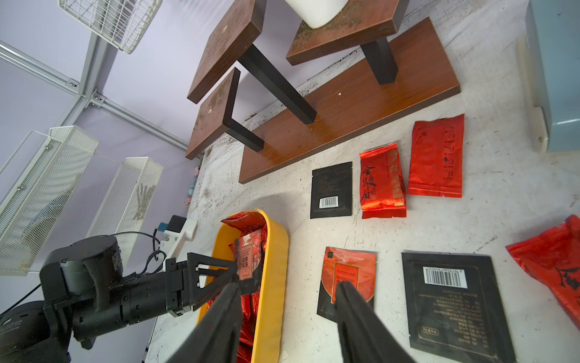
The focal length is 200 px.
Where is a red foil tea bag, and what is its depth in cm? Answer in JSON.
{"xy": [383, 198], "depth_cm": 26.9}
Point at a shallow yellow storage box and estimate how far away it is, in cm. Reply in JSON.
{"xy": [272, 289], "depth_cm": 30.8}
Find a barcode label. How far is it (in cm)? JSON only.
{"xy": [450, 277], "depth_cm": 21.2}
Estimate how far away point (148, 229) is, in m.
0.72
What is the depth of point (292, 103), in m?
0.38
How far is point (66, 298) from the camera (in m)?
0.24
